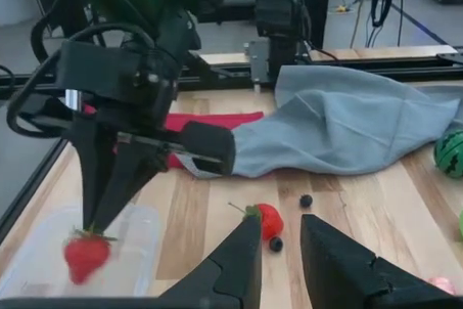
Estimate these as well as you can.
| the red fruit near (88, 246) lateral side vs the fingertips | left |
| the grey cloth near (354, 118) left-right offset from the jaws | right by 145 millimeters |
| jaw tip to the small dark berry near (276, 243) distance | 250 millimeters |
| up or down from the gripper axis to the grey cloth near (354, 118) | down |
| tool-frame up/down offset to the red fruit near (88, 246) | down by 88 millimeters |
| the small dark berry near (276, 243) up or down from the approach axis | down |
